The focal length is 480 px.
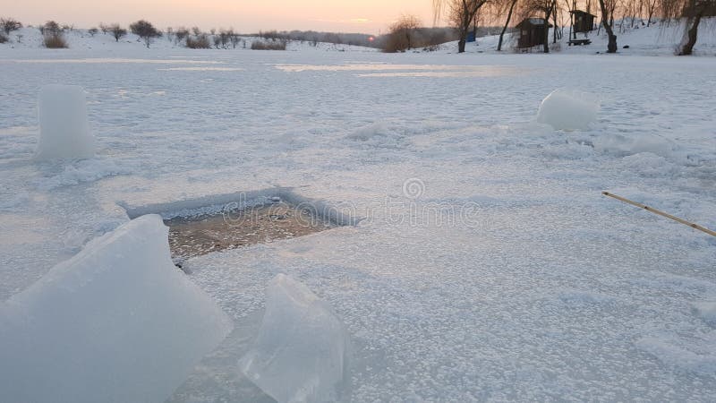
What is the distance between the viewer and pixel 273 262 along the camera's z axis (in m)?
1.96

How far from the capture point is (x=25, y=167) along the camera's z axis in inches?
131

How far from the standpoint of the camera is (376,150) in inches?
159

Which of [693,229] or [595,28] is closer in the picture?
[693,229]

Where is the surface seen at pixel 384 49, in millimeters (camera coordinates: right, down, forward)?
(2182, -12536, 39719)

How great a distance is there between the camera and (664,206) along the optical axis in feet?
8.55

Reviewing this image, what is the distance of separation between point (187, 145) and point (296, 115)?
81.2 inches

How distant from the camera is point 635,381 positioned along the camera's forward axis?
1269mm

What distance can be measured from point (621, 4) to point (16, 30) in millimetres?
42852

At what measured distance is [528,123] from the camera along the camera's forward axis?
4.77 metres

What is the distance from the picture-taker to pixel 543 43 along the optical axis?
3158 cm

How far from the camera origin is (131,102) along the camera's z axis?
6.90m

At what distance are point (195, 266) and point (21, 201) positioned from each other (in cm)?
142

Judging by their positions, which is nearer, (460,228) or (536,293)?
(536,293)

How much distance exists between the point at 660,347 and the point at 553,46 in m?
32.8

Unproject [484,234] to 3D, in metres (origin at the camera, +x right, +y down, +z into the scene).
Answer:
(0.60, 0.15, 2.27)

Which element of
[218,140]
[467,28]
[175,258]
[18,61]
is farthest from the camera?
[467,28]

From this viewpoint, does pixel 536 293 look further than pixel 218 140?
No

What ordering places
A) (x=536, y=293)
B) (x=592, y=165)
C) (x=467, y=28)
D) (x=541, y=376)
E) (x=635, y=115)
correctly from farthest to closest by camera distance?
(x=467, y=28)
(x=635, y=115)
(x=592, y=165)
(x=536, y=293)
(x=541, y=376)

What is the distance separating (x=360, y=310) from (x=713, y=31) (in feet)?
106

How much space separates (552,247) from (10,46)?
3615 cm

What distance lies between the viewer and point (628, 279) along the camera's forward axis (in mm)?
1820

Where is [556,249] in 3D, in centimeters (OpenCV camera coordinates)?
(87, 21, 210)
